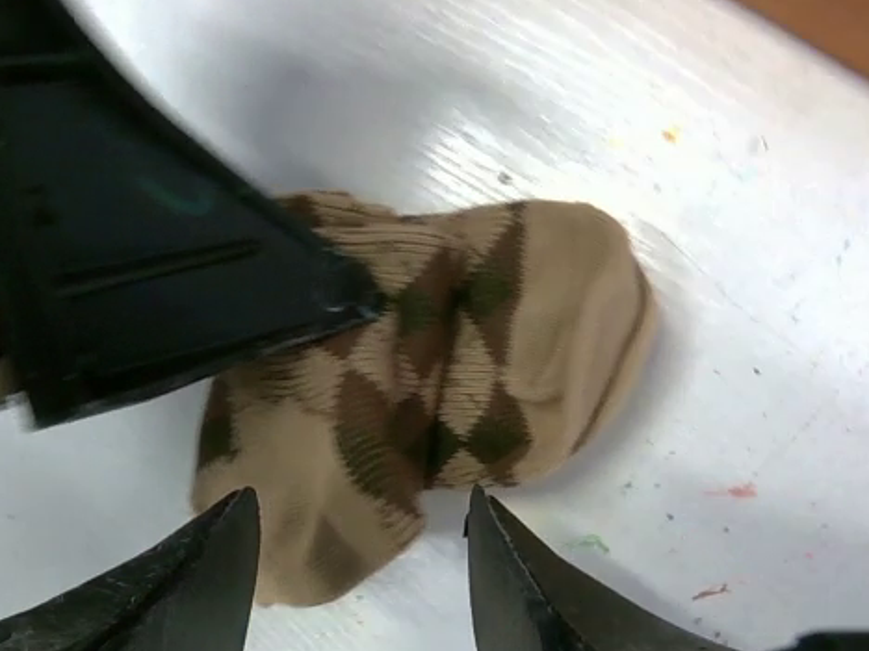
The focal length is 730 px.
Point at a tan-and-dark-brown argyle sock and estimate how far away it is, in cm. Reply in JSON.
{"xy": [505, 351], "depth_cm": 18.2}
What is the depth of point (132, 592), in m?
0.091
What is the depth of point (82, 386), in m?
0.135
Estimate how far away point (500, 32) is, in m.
0.201
